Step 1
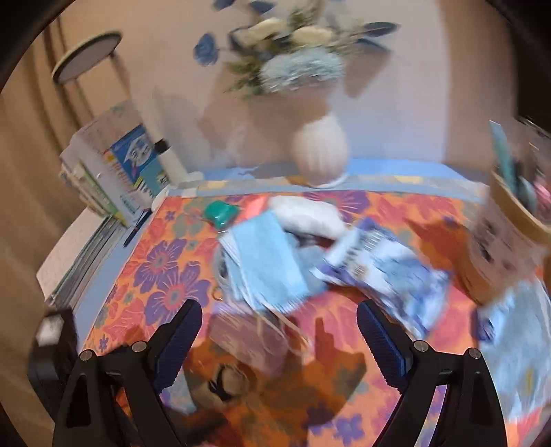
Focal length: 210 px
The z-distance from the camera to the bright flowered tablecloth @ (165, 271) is 30.0 centimeters.
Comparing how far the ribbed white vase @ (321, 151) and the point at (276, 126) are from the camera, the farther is the point at (276, 126).
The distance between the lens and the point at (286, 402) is 15.0 centimeters.
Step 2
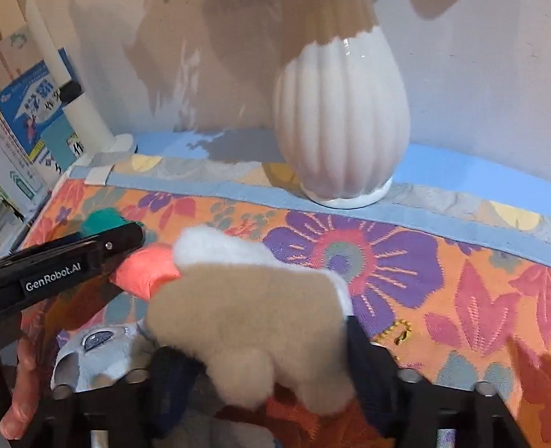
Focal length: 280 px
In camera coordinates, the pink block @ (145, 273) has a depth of 13.8 centimeters.
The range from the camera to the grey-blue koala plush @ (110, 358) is 9.0 centimeters.
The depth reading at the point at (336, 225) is 17.5 centimeters.
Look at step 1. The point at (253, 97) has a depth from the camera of 34.0 centimeters.
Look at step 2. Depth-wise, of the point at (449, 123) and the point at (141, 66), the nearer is the point at (449, 123).
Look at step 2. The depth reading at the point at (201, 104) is 31.3 centimeters.
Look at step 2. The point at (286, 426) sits 10.1 centimeters from the camera.
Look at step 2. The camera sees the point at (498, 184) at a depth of 18.2 centimeters.
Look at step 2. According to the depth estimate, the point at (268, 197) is 21.0 centimeters from the camera.
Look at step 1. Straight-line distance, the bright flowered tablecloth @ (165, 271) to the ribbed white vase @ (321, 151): 29.8 centimeters.
